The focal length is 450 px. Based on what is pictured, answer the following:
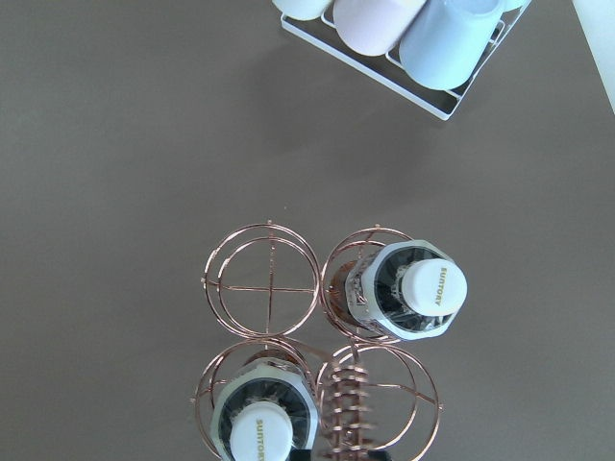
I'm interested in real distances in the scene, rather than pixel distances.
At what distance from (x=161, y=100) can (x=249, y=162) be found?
4.91 inches

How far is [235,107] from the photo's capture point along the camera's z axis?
0.516 m

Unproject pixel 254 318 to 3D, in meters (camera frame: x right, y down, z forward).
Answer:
(-0.060, 0.096, 0.501)

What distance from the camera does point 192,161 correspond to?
512 millimetres

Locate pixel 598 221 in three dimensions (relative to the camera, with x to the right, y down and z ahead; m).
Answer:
(0.332, -0.013, 0.511)

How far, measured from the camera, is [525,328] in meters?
0.502

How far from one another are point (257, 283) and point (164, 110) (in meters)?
0.226

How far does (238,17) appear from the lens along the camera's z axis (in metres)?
0.523

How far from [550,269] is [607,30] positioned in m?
0.381

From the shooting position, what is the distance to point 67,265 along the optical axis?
1.649 ft

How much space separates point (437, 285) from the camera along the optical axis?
0.884ft

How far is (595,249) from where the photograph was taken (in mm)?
508

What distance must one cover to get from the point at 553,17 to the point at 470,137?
0.178 m

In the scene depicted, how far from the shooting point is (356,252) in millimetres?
506

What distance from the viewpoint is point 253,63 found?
520mm

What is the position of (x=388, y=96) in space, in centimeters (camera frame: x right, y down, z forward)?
(9.4, -15.9, 51.8)

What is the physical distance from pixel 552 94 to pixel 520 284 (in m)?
0.225

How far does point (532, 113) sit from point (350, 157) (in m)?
0.219
